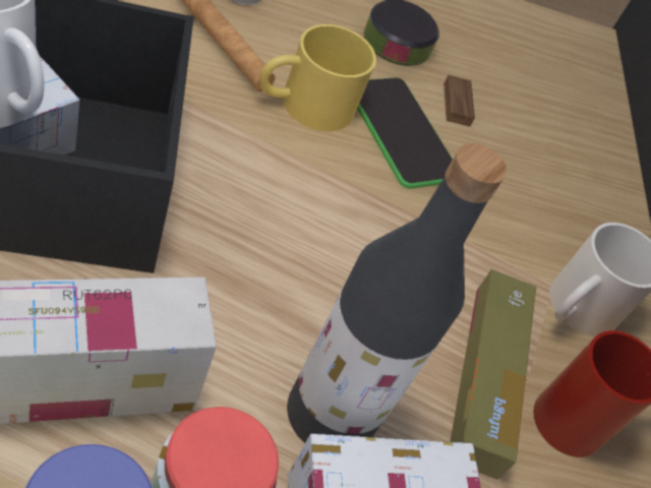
Question: Can you tell how far the spot at column 525, row 311 is from the camera?
Answer: 79.1 centimetres.

Question: Is it the bottle at column 394, row 308 or the block at column 459, row 101 that's farther from the camera?
Answer: The block.

Question: How far from the spot at column 353, row 25 is the block at column 459, row 101?
Answer: 16.4 centimetres.

Question: Which is nearer to the camera, would you say: the mug at column 318, row 86 or the spot at column 46, row 240?
Answer: The spot at column 46, row 240.

